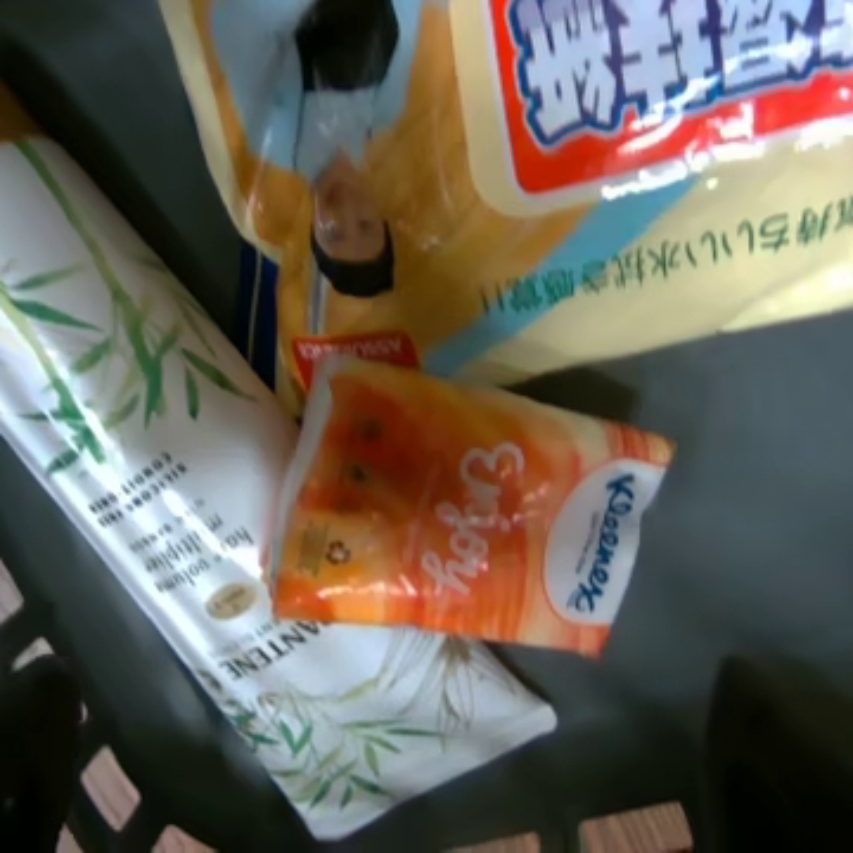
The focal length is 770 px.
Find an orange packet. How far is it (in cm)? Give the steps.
Location: (467, 496)
Opposite edges: (441, 632), (496, 390)
Span in pixels = sqrt((496 - 441)**2 + (632 - 390)**2) = 248 px
Actual span ~ 5.0 cm
Depth = focal length * actual span / span in pixels = 770 * 5.0 / 248 = 15.5 cm
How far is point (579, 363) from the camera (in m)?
0.167
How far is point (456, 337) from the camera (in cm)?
15.9
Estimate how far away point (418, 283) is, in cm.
15.1
